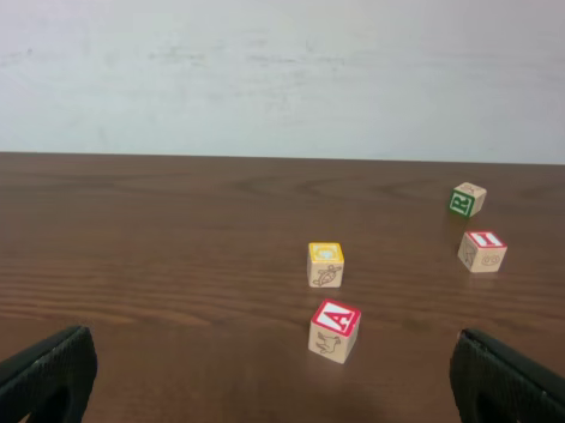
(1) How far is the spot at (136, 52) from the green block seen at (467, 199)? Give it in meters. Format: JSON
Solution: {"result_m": 0.49}
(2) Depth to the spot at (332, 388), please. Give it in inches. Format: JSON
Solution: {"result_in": 11}
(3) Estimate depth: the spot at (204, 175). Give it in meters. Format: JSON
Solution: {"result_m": 0.56}
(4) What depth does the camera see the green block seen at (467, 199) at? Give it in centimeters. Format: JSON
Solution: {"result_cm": 47}
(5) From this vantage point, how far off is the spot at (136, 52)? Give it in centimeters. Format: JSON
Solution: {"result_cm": 56}
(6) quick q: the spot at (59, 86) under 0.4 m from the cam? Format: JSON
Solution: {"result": false}
